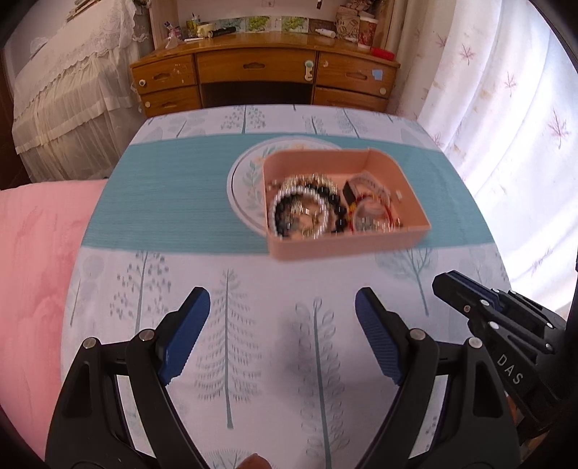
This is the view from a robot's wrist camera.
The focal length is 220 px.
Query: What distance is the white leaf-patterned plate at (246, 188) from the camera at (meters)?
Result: approximately 0.310 m
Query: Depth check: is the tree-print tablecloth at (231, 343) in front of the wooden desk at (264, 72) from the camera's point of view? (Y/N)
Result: Y
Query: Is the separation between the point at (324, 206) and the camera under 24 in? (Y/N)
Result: Y
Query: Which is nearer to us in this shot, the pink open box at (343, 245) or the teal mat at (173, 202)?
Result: the pink open box
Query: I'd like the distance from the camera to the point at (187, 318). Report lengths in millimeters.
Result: approximately 86 mm
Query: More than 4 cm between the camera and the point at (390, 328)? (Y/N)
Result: Y
